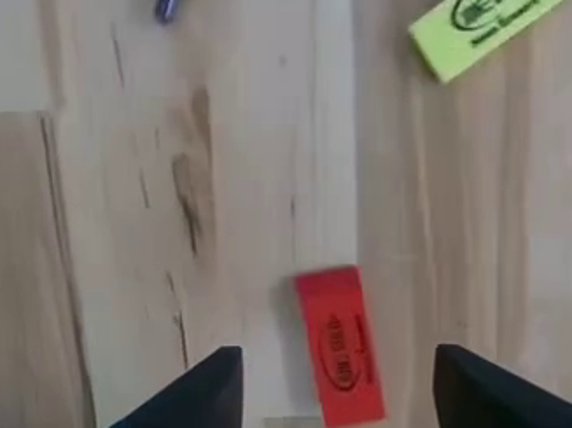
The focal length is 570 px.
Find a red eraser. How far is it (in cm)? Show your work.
Position in the image: (329, 290)
Edges: (325, 271), (356, 423)
Span in pixels = √((356 − 325)² + (423 − 271)²) = 155 px
True span ≈ 5.0 cm
Distance from the camera = focal length × true span ÷ span in pixels = 570 × 5.0 ÷ 155 = 18.4 cm
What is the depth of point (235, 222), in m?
0.18
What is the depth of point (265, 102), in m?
0.17
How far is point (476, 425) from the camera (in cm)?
8.8
